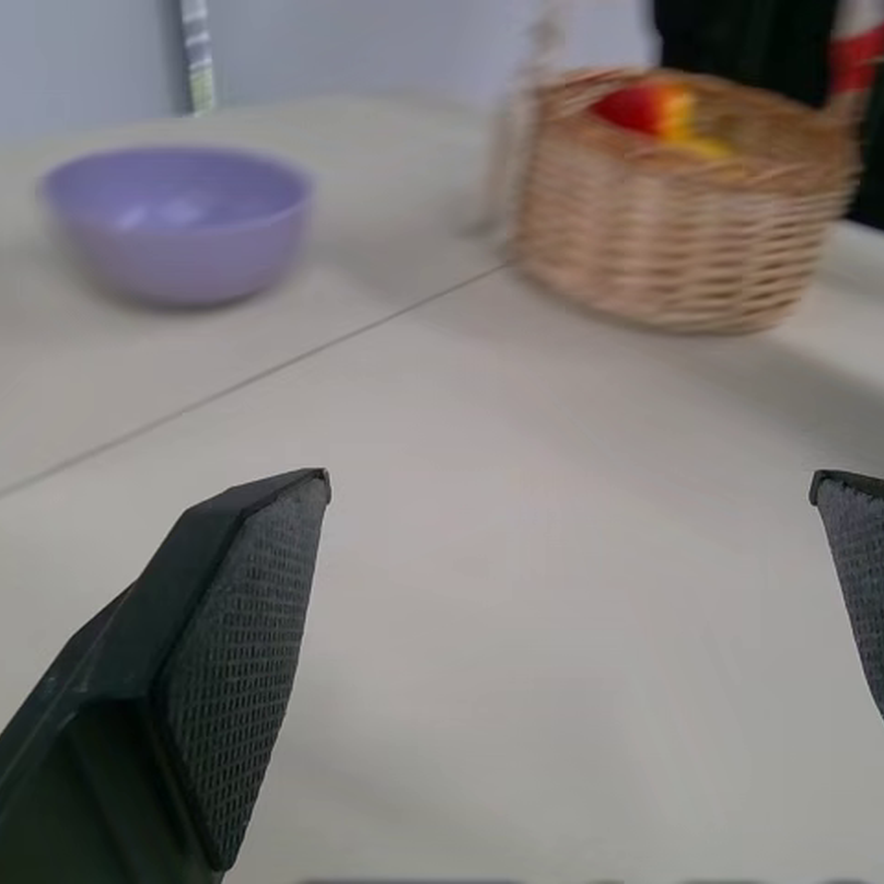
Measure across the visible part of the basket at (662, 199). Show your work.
Real size ≈ 17.8 cm
Opposite edges: (520, 178), (831, 224)
Size in pixels = √((831 − 520)² + (224 − 178)²) = 314 px
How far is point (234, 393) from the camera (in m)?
0.318
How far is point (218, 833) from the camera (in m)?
0.067
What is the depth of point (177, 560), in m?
0.070
